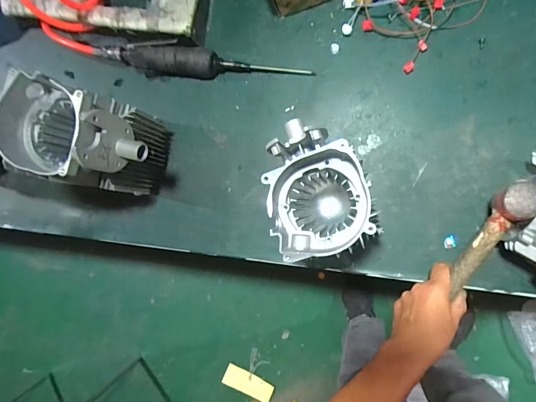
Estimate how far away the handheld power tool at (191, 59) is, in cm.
57.9
